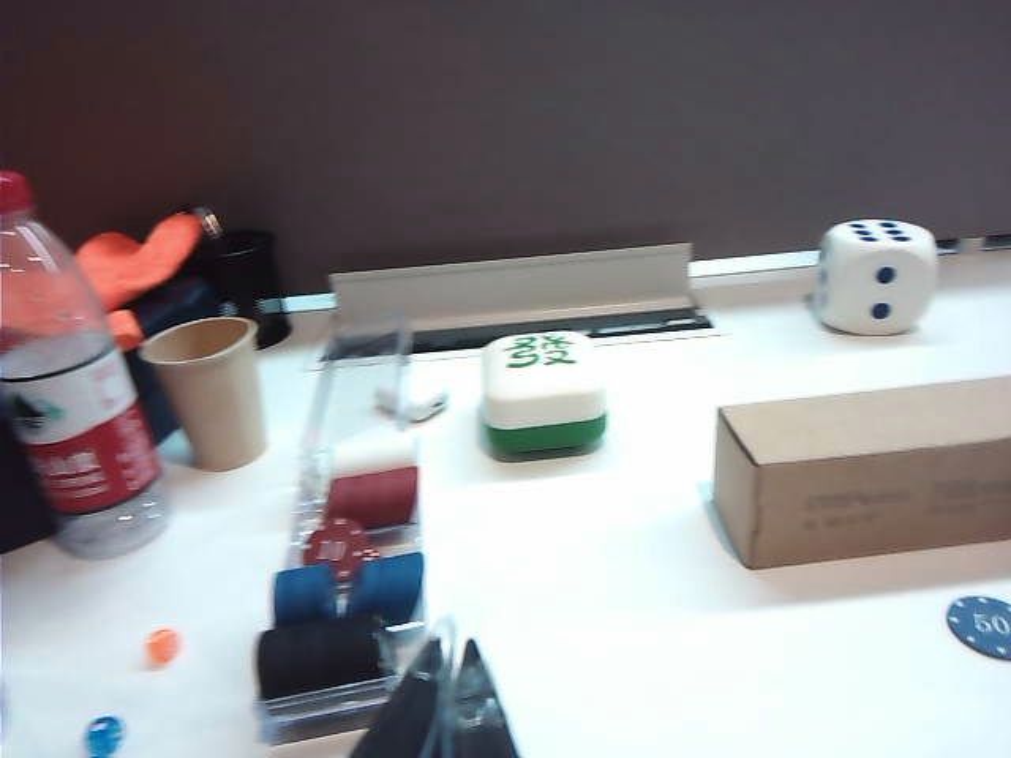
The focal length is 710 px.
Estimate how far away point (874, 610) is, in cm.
35.8
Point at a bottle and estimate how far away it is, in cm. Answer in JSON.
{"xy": [68, 390], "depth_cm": 39.9}
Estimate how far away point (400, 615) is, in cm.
35.0
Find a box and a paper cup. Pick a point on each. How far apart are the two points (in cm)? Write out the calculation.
Box: at (830, 477), depth ≈ 36.8 cm
Paper cup: at (195, 367), depth ≈ 47.4 cm
Offset in the image plane ≈ 37.6 cm
Depth offset = 47.4 − 36.8 = 10.6 cm
Distance = √(offset in the image plane² + depth offset²) = √(37.6² + 10.6²) = 39.1 cm
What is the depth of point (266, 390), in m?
0.628
